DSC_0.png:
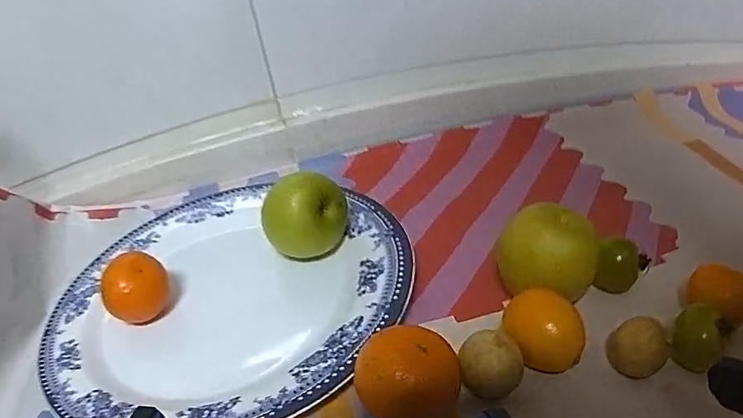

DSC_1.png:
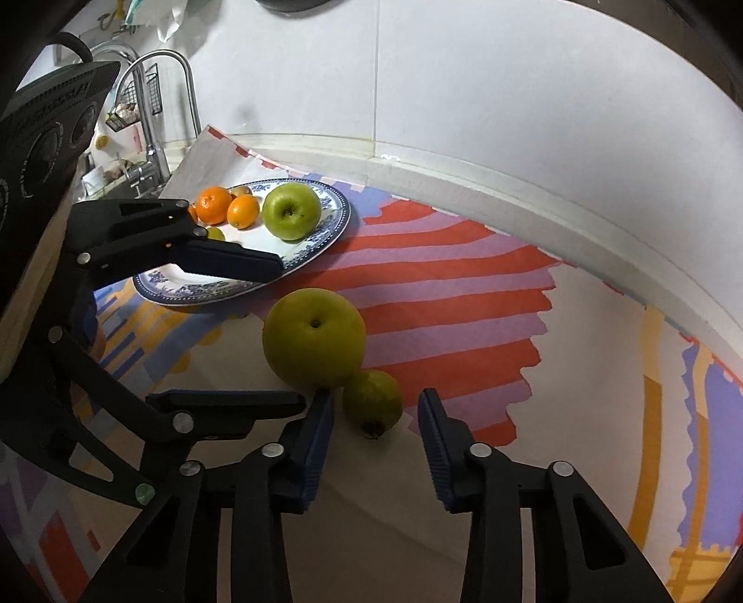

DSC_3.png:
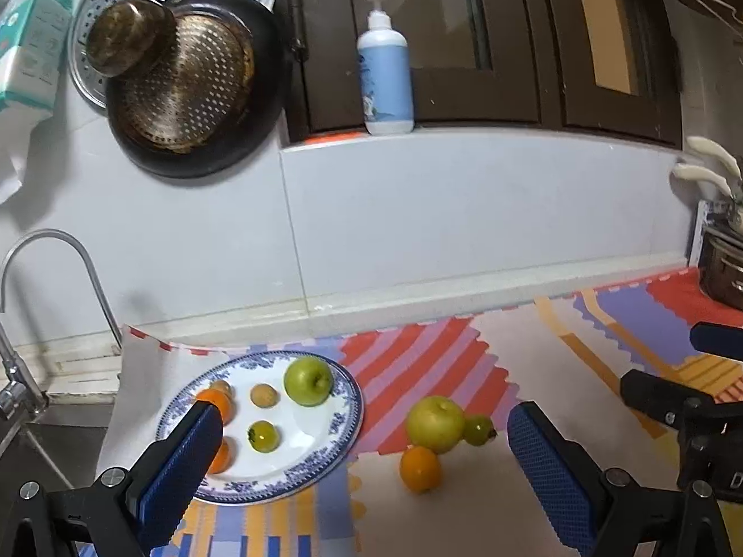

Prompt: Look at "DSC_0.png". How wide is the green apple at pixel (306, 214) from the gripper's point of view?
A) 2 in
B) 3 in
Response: A

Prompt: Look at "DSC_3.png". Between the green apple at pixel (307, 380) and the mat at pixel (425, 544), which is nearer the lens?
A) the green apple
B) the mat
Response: B

